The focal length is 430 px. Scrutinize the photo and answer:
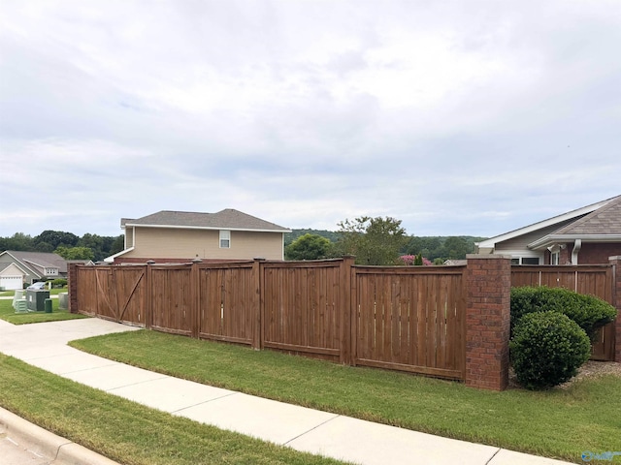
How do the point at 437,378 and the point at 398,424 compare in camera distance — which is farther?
the point at 437,378

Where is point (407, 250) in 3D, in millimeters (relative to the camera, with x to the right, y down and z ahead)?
(10538, 1959, 47250)

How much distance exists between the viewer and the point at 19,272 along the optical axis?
5869 centimetres

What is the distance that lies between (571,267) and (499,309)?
2935 millimetres

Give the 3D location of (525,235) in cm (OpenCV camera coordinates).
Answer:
(890, 14, 1792)

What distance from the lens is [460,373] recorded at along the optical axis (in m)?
6.09

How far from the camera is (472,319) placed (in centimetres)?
589

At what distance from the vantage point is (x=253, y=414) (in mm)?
5055

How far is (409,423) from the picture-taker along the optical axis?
15.0 ft

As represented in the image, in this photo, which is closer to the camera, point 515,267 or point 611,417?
point 611,417

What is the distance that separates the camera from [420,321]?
6.48m

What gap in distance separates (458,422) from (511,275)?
413cm

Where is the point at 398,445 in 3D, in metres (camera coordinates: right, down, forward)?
(0.84, 2.03, 4.12)

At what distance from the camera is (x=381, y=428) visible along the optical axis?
4.54 meters

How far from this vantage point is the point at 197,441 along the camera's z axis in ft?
13.8

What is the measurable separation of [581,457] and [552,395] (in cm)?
188

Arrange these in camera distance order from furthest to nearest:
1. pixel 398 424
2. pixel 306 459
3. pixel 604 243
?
pixel 604 243
pixel 398 424
pixel 306 459

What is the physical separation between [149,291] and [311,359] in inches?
242

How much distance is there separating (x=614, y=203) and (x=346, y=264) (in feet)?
37.5

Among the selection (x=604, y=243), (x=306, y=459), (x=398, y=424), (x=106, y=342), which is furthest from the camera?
(x=604, y=243)

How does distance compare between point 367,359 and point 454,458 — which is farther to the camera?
point 367,359

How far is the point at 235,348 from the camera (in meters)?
8.83

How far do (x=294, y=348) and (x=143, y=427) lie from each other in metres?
3.72
